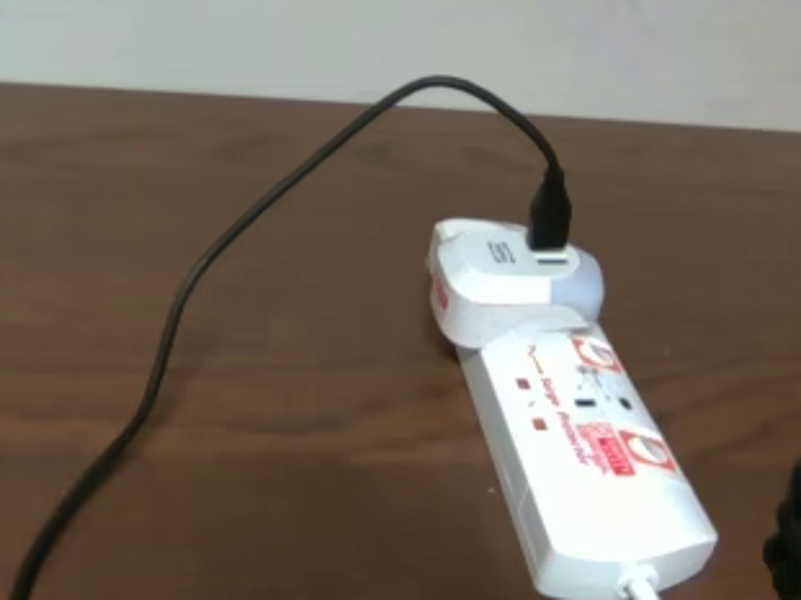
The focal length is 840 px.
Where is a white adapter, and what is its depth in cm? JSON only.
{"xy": [611, 516], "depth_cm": 27.9}
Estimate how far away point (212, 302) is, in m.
0.399
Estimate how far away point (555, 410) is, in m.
0.317
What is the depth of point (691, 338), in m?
0.413
